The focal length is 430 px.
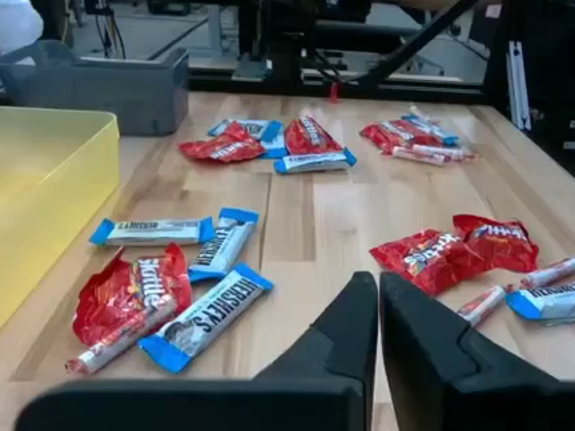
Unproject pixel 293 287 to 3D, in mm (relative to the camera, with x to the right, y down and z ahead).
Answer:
(5, 54, 321)

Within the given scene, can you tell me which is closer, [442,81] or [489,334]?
[489,334]

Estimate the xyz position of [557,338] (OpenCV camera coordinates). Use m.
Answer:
(0.184, 0.085, 0.274)

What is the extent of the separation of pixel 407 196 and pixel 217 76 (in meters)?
0.434

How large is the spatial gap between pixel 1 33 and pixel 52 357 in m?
3.627

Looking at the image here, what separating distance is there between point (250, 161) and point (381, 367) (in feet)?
1.016

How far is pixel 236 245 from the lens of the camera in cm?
35.1

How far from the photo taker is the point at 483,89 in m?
0.716

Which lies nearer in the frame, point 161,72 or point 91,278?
point 91,278

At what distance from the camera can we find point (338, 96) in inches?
28.26

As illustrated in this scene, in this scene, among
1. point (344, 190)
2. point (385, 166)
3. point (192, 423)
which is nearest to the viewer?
point (192, 423)

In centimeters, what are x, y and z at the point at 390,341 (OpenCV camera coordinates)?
(2.1, 2.6, 8.7)

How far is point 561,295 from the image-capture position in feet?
0.946

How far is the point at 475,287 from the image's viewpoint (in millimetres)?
319

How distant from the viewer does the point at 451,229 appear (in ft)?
1.272

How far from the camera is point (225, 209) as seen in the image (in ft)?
1.288

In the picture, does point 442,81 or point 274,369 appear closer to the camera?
point 274,369

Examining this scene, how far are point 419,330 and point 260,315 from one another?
236 mm

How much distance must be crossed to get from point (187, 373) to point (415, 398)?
0.213 metres

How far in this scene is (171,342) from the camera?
0.269 meters

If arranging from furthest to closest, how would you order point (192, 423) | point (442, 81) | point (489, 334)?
point (442, 81), point (489, 334), point (192, 423)

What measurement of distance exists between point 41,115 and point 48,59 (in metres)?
0.242

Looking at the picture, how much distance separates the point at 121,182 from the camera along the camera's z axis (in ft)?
1.490
